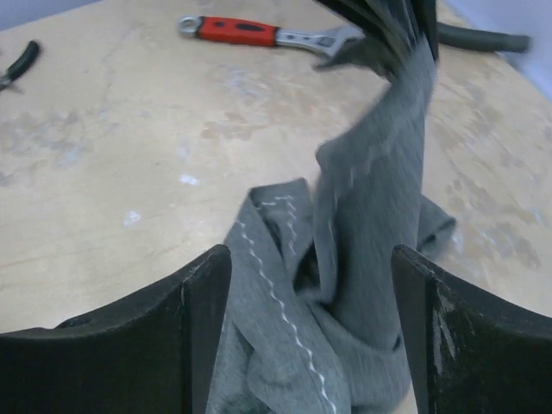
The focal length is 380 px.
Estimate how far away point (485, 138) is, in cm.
45.6
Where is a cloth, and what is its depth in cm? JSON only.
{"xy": [311, 358], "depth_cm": 29.2}
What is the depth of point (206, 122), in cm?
44.1
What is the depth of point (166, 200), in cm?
39.6
